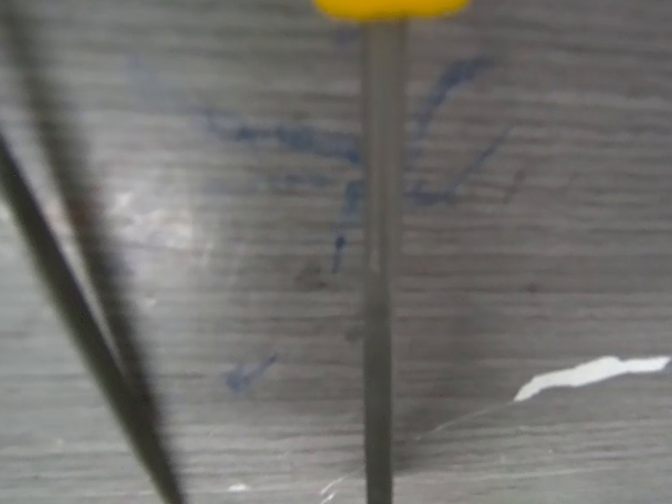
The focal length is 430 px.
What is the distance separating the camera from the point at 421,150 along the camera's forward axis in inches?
2.42

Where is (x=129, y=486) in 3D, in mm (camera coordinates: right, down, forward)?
(-47, 51, 100)

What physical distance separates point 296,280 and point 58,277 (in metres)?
0.04

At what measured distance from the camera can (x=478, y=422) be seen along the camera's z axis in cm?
9.0

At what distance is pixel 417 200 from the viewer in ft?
0.21

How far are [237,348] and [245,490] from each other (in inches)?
1.71

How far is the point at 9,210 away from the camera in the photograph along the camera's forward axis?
0.07m

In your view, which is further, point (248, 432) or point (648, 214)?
point (248, 432)

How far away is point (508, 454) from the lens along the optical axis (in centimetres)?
9.6

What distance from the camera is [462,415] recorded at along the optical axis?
89 mm

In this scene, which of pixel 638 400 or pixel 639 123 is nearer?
pixel 639 123

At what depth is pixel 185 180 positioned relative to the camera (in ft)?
0.21

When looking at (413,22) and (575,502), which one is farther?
(575,502)

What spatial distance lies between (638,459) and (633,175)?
7.7 cm

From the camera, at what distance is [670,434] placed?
3.64 inches

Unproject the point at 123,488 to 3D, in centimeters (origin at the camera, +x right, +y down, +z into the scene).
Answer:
(-4.8, 5.1, 10.1)

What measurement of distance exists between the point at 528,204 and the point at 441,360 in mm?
33
